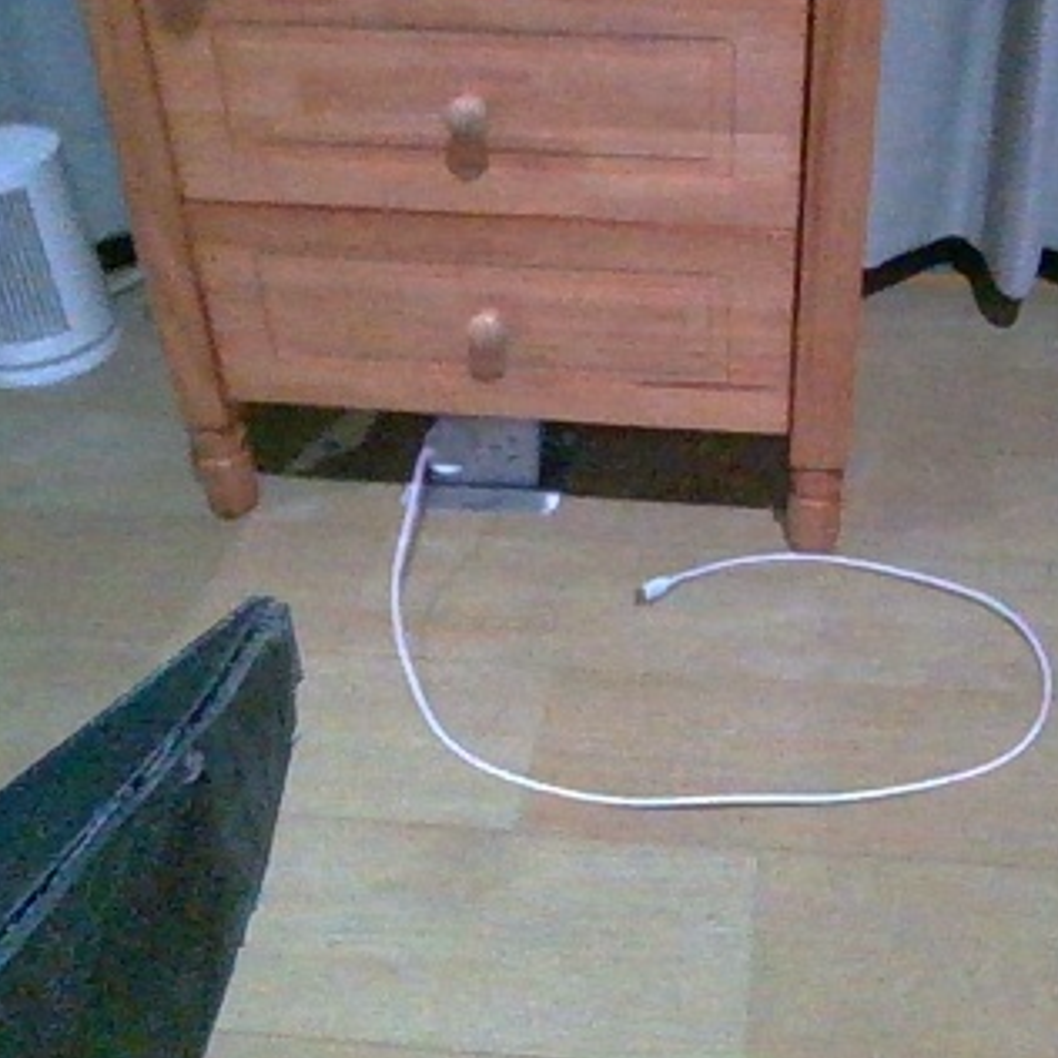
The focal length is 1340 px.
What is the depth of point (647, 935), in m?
0.683
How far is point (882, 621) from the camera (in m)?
0.878
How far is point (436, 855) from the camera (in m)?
0.724
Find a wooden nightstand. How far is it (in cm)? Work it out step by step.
Location: (487, 51)
Endpoints: (110, 110), (873, 131)
Apparent size = sqrt((873 - 110)**2 + (131 - 110)**2) = 763 px
Actual size ~ 44.5 cm
Depth = focal length * actual size / apparent size = 1340 * 44.5 / 763 = 78.2 cm
